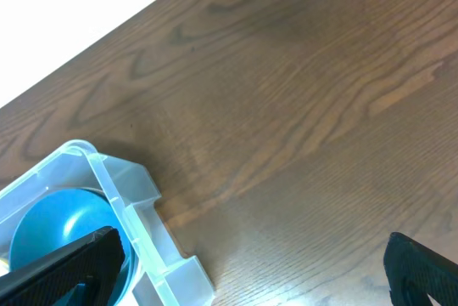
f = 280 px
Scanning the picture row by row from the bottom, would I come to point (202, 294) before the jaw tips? yes
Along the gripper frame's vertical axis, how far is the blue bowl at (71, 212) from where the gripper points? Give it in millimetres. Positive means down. 170
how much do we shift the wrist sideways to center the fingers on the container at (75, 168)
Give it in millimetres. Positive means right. -225
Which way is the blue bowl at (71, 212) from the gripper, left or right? left
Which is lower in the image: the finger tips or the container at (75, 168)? the finger tips
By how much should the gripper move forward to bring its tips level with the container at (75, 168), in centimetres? 23.7
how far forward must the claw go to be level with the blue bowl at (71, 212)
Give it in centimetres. 24.5
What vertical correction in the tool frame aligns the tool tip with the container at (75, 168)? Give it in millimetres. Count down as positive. 94
